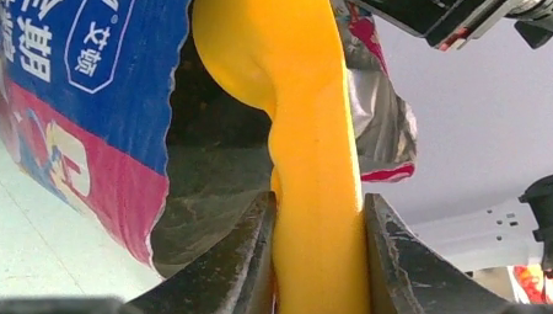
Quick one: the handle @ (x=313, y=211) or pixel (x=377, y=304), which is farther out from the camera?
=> The handle @ (x=313, y=211).
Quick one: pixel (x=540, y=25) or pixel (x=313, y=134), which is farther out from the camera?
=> Pixel (x=540, y=25).
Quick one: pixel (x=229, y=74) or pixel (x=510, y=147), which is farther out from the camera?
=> Pixel (x=510, y=147).
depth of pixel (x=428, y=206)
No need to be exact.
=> 91 cm.
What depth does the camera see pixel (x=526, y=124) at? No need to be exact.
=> 82 cm.
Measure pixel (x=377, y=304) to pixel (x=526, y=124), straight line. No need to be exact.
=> 83 cm.
